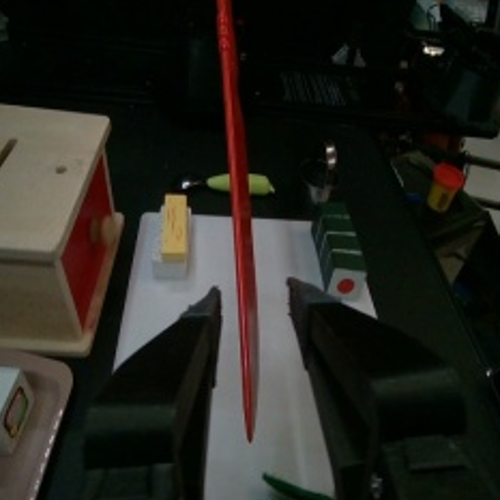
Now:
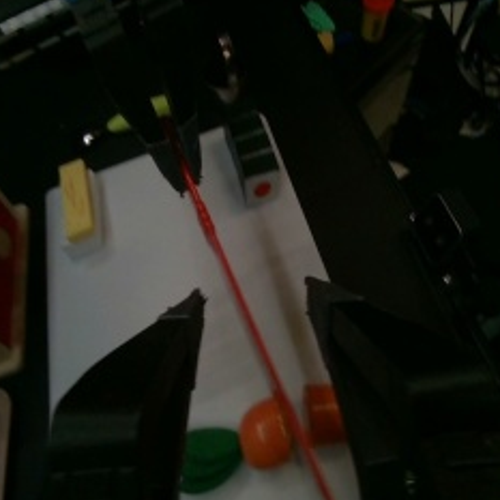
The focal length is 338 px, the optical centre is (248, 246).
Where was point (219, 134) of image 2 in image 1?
[307, 226]
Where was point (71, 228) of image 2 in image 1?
[167, 248]
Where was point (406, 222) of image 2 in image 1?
[483, 376]
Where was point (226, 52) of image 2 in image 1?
[330, 159]
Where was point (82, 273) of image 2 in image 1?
[161, 294]
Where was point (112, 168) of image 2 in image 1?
[204, 216]
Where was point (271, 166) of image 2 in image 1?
[358, 267]
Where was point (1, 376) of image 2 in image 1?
[67, 354]
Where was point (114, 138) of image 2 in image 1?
[210, 192]
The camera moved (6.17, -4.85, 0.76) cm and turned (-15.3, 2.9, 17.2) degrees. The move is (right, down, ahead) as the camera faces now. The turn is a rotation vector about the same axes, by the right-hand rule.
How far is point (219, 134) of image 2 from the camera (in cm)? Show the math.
Match in image 1: (307, 226)
Lens distortion: small, but non-square pixels can throw off triangulation
Depth ≈ 40.9 cm
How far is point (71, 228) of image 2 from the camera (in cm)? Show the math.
Match in image 1: (167, 248)
Lens distortion: small
Corrected for the turn = (167, 248) rotated by (15.3, -2.9, -17.2) degrees = (137, 184)
Parallax in x = 137 − 71 = 66 px
Pixels from centre = 137 − 248 = -111 px
Depth = (focal length × move right − pixels from centre × move ahead) / parallax = (338 × 6.17 − (-111) × 0.76) / 66 = (2085.46 − (-84.36)) / 66 = 2169.82 / 66 = 32.9 cm
